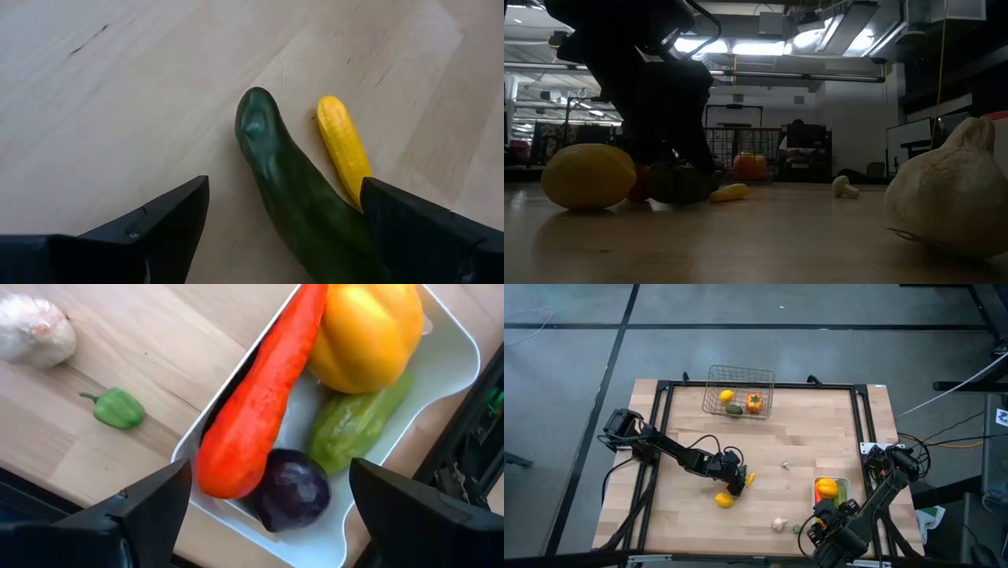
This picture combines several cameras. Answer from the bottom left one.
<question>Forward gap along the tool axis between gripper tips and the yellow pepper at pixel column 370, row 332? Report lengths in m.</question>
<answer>approx. 0.067 m</answer>
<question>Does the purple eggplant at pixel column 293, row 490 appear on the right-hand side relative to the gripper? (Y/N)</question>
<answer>Y</answer>
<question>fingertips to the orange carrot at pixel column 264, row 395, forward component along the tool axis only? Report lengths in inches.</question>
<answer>approx. 1.4 in</answer>
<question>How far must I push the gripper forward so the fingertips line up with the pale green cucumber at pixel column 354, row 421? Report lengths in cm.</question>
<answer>approx. 9.4 cm</answer>
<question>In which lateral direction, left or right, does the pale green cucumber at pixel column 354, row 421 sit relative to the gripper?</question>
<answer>right</answer>
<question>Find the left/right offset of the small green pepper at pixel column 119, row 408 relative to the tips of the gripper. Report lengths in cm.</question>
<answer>left 10.9 cm</answer>
